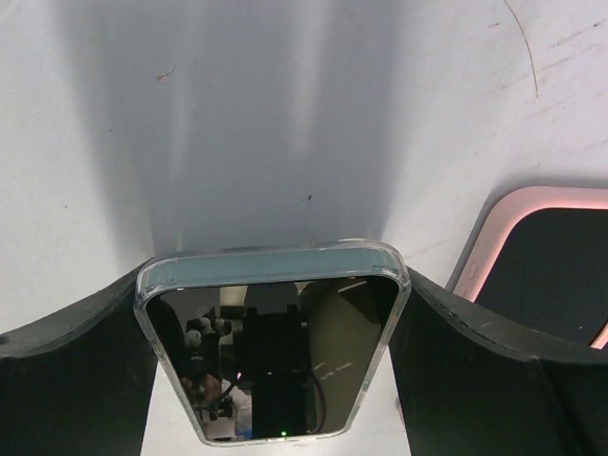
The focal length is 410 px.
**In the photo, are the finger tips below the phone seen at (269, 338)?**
no

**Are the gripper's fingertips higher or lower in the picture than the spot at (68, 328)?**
higher

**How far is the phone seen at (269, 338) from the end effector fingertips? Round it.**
0.03 metres

